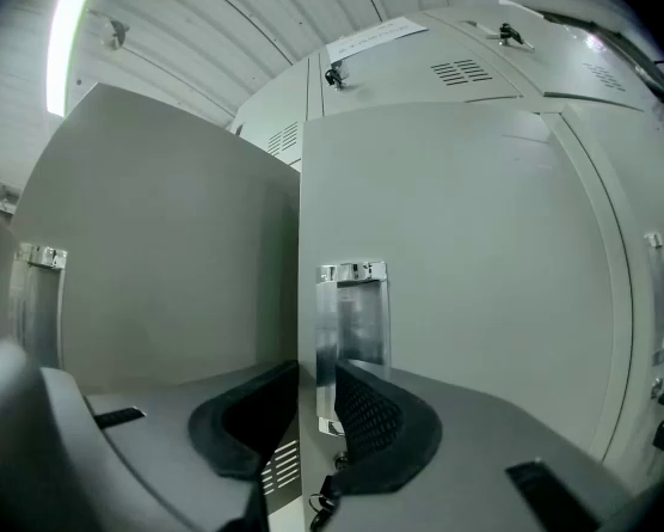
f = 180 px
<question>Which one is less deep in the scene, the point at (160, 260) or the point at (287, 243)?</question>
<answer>the point at (160, 260)</answer>
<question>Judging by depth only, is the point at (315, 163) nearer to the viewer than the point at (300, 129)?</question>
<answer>yes</answer>
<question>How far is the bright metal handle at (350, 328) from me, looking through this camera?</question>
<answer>approximately 106 mm</answer>
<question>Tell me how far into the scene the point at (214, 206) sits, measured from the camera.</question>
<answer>approximately 129 mm</answer>
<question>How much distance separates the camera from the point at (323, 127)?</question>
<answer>approximately 129 mm</answer>
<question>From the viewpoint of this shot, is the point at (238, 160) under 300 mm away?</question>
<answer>yes</answer>
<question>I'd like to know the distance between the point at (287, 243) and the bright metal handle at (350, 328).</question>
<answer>approximately 117 mm</answer>
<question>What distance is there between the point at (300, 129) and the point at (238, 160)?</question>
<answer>approximately 162 mm</answer>
